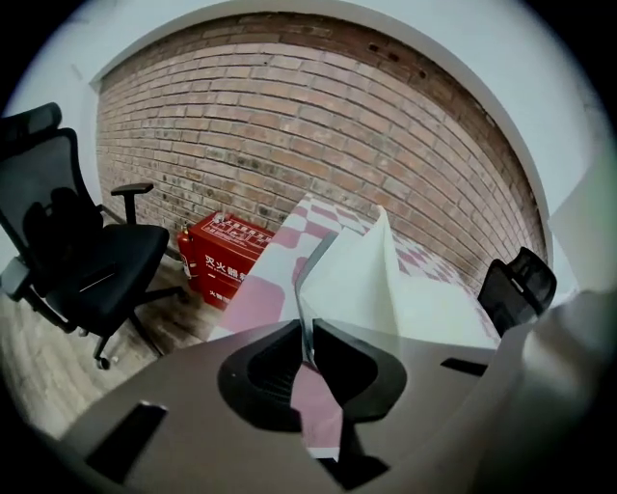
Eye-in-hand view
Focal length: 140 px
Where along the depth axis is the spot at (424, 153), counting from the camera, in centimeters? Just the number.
39

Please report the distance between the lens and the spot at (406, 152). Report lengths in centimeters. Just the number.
41

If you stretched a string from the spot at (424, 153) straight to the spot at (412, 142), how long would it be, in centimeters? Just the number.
7

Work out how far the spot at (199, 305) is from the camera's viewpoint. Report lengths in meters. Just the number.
0.74

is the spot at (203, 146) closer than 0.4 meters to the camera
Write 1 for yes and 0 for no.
0

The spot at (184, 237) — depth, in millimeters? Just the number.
598

